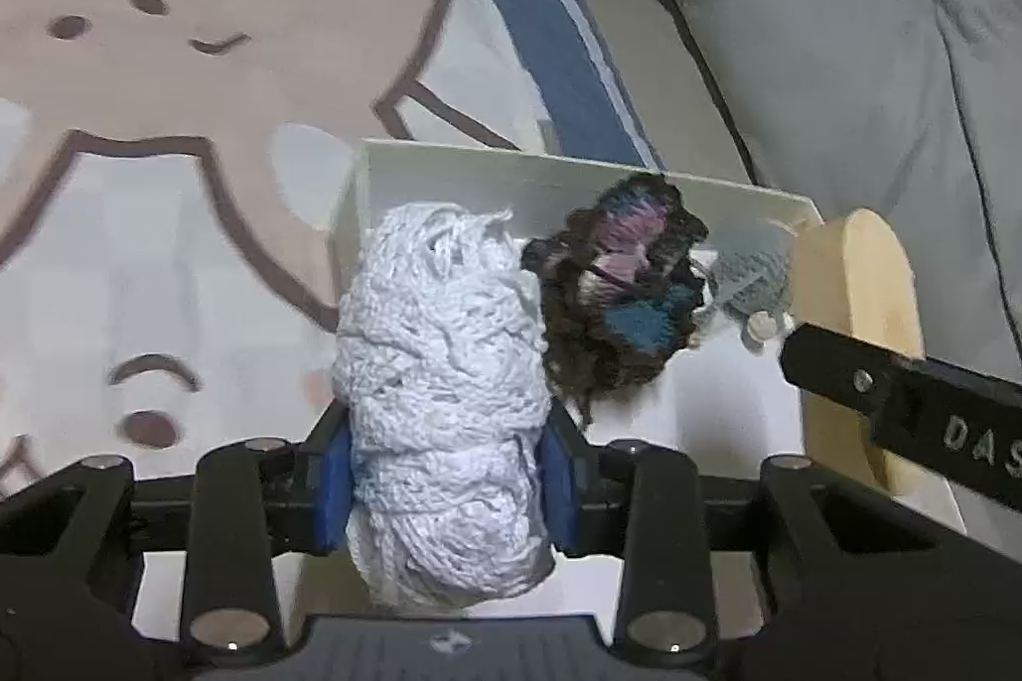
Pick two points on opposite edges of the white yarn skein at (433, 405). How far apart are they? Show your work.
Physical size ≈ 3.8 cm
Edge pixels: (350, 413), (549, 395)
Apparent size = sqrt((549 - 350)^2 + (413 - 395)^2) = 200 px
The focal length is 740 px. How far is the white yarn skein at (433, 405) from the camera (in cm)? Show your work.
Distance = focal length * physical size / apparent size = 740 * 3.8 / 200 = 14.1 cm
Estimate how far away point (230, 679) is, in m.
0.053
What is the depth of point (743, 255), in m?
0.357
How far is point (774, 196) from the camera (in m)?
0.373
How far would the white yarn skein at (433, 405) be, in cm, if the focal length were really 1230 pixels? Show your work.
Distance = focal length * physical size / apparent size = 1230 * 3.8 / 200 = 23.4 cm
